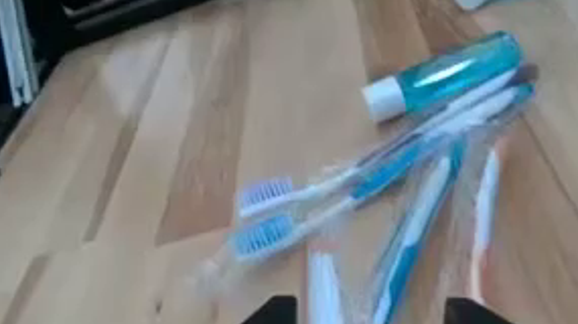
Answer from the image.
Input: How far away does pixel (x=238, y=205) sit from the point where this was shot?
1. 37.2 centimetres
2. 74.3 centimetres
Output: 1
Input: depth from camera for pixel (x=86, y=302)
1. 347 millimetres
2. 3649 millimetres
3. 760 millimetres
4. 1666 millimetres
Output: 1
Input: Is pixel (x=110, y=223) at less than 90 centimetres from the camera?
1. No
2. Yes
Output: 2
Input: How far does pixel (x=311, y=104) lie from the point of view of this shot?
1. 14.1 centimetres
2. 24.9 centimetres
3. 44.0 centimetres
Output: 3
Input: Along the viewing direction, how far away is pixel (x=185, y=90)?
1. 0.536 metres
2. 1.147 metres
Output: 1
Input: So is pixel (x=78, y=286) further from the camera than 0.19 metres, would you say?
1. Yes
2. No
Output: 1
